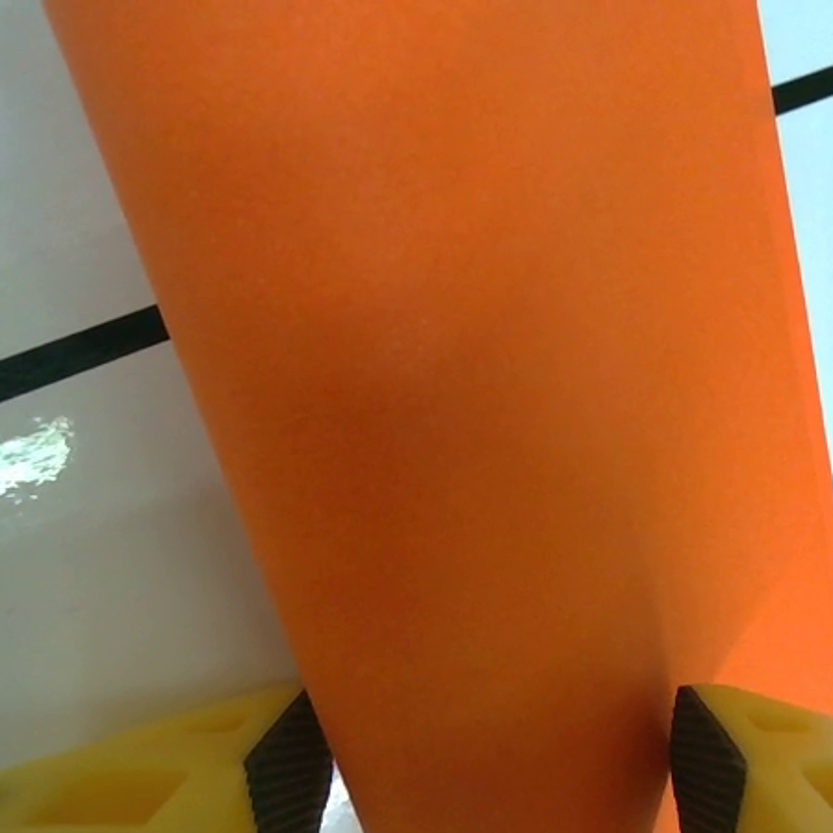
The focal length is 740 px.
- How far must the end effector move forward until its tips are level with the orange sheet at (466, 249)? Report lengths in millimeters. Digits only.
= 11
